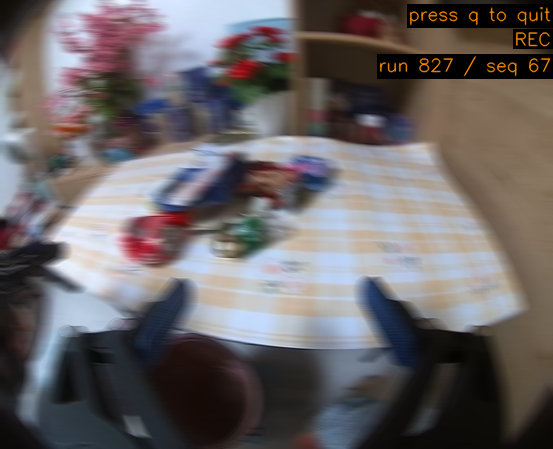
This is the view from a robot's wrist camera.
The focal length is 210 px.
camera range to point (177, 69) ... 79 centimeters.
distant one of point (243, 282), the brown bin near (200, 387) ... The brown bin near (200, 387).
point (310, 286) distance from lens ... 27 centimeters.
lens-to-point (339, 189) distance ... 43 centimeters.
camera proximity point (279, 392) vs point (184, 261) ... Point (184, 261).
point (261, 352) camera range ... 62 centimeters.
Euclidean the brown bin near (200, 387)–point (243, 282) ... 45 centimeters.
